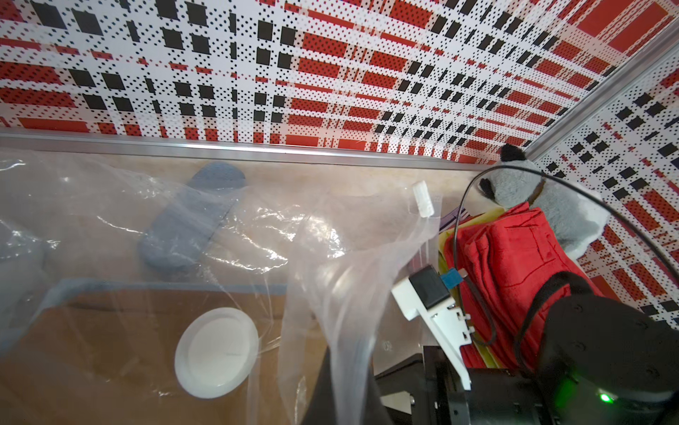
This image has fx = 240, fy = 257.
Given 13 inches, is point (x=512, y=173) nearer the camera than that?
no
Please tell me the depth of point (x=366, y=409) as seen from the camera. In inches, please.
2.4 inches
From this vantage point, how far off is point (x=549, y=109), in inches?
23.2 inches
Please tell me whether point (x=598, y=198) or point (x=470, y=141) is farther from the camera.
point (x=470, y=141)
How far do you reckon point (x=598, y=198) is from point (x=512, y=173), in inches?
6.4 inches
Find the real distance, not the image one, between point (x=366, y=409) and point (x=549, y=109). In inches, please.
30.9 inches
